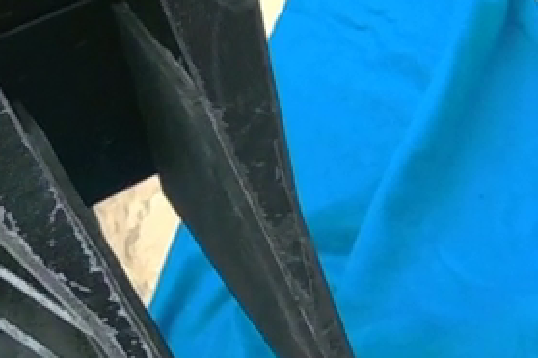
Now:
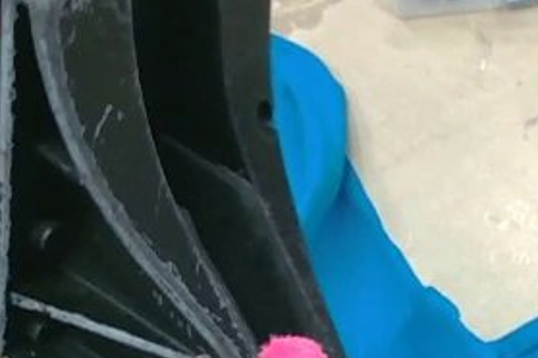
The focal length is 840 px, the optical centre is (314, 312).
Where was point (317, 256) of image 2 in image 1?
[487, 99]
